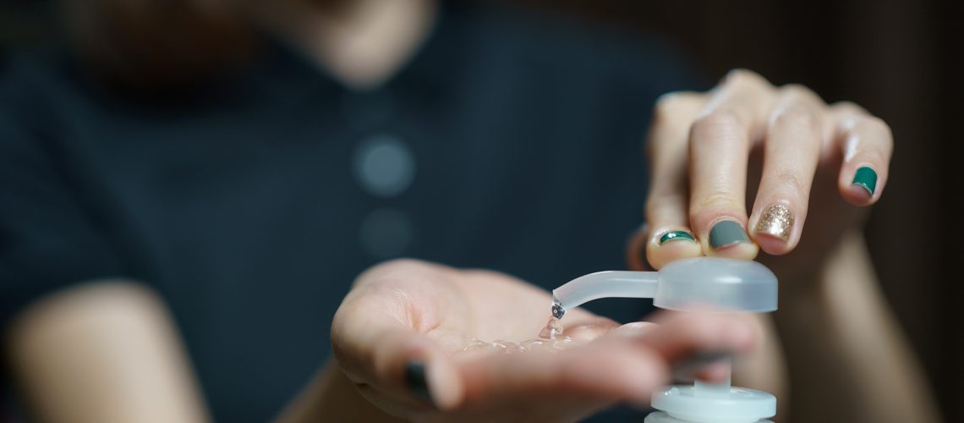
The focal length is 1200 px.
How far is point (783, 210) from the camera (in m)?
0.407
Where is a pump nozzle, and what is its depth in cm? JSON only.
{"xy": [680, 286], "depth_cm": 37.7}
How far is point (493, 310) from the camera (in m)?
0.467
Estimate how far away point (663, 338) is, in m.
0.327
